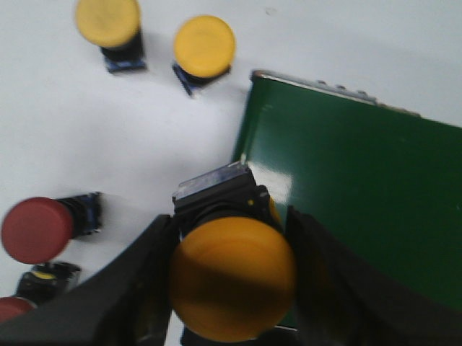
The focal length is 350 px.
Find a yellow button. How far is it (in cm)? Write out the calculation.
Position in the image: (204, 45)
Edge pixels: (204, 15), (204, 77)
Span in the image = 77 − 15 = 62 px
True span ≈ 3.7 cm
Distance = focal length × true span / span in the image = 350 × 3.7 / 62 = 20.9 cm
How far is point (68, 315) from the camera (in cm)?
6.3
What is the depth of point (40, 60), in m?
0.277
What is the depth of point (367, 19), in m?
0.305
